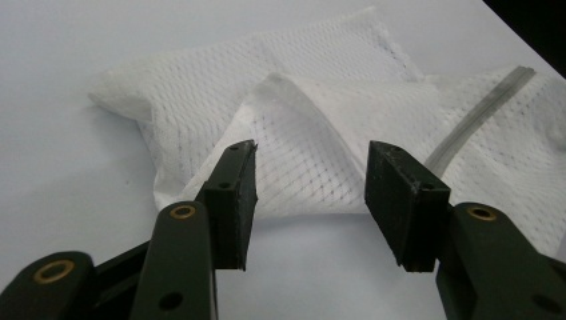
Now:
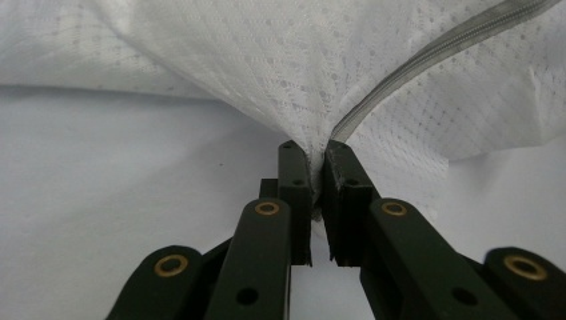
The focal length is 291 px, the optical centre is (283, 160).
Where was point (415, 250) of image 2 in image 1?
on the gripper
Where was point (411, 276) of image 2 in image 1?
on the gripper
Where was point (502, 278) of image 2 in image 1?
on the gripper
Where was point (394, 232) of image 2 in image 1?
on the gripper
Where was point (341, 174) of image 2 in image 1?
on the gripper
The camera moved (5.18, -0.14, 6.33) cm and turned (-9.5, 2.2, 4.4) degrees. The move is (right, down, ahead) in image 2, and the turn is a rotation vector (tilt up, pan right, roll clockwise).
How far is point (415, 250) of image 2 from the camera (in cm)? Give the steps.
Same point in image 1: it moves with the camera, so can't triangulate
Depth by eye ~ 6.0 cm
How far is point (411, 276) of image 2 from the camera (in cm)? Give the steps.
Same point in image 1: it moves with the camera, so can't triangulate
Depth by eye ~ 5.4 cm
